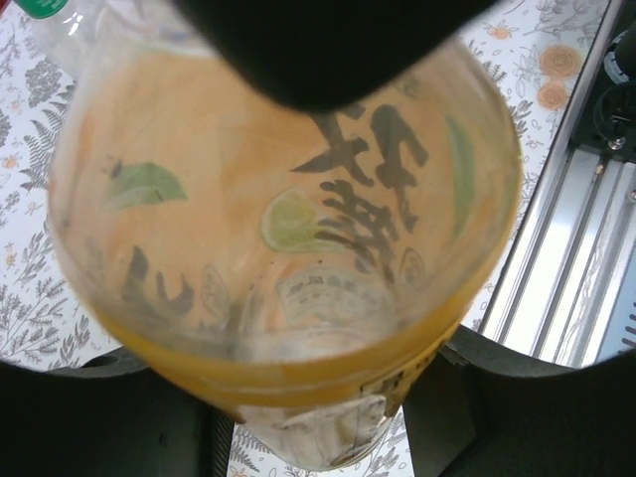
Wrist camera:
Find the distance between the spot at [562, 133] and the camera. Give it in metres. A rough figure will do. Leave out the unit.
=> 0.37
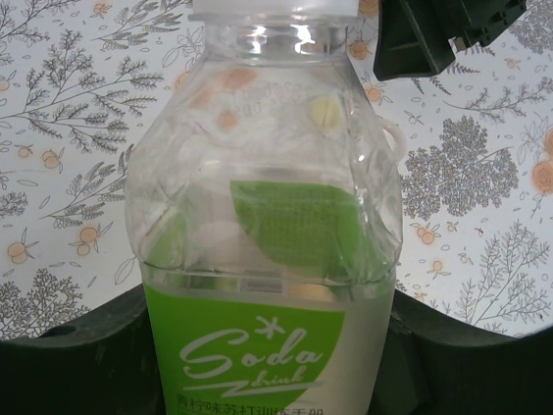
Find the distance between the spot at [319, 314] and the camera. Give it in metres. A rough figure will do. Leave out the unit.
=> 0.07
